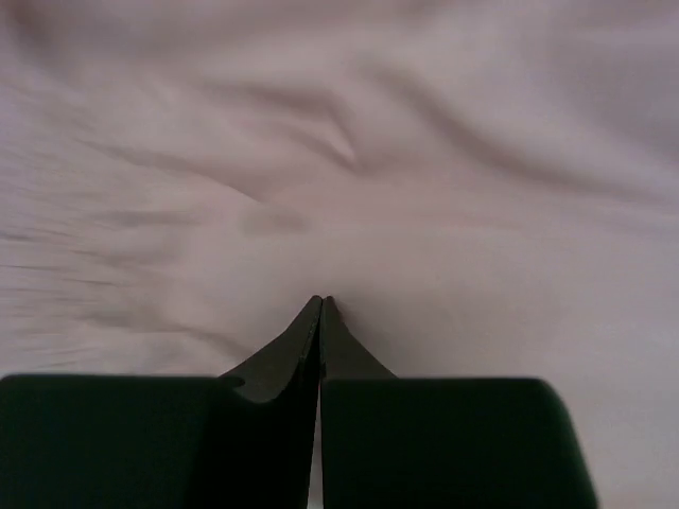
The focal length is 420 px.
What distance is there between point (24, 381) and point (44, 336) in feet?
0.612

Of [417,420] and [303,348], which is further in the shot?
[303,348]

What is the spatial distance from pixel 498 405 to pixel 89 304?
0.642 feet

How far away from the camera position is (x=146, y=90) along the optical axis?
0.175m

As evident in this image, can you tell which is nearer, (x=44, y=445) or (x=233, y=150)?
(x=44, y=445)

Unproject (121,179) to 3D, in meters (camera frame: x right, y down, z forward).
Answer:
(-0.095, -0.035, 0.179)

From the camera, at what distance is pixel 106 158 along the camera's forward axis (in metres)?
0.178

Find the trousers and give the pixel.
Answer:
[340,159]

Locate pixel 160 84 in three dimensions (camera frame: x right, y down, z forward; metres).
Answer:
(-0.076, -0.075, 0.174)

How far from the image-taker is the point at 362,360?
0.300 ft

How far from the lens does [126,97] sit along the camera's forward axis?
0.175 metres

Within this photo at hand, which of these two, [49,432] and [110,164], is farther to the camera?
[110,164]

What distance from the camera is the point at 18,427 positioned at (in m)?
0.031

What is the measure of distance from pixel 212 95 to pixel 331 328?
118 millimetres

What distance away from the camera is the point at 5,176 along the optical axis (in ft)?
0.573

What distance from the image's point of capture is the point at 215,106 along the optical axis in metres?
0.174

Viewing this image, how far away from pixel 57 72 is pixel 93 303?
0.326 feet

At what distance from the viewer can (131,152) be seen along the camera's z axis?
0.582ft
